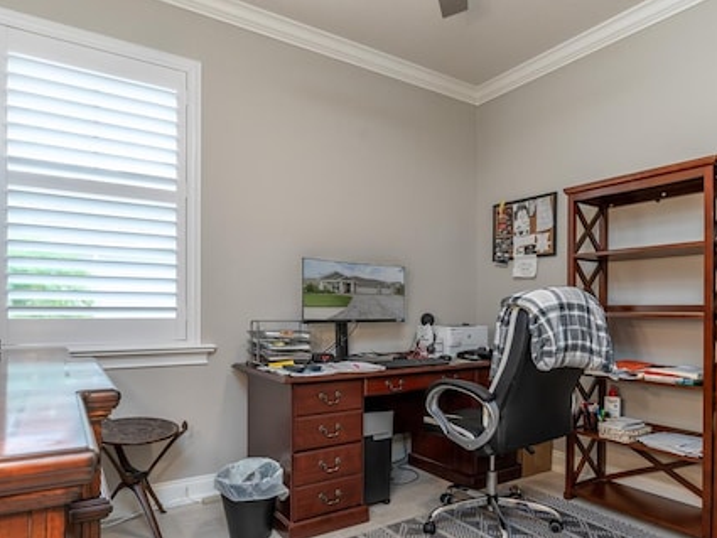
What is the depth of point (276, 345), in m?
2.85
